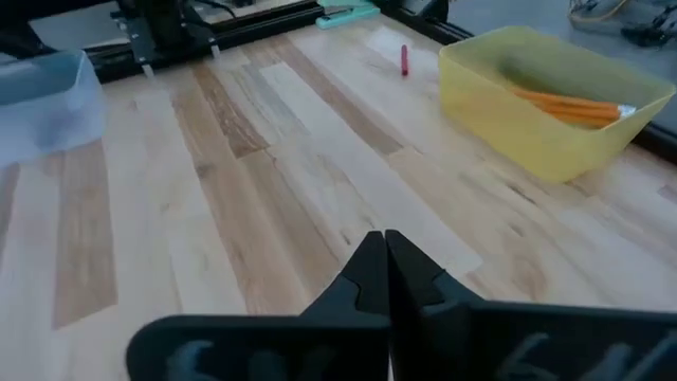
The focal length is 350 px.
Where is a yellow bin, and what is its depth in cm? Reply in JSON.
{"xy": [511, 57], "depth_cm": 42.7}
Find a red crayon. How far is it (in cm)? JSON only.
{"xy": [405, 59], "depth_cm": 50.0}
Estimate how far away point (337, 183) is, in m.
0.343
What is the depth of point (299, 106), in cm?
44.3
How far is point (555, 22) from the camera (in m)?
2.464
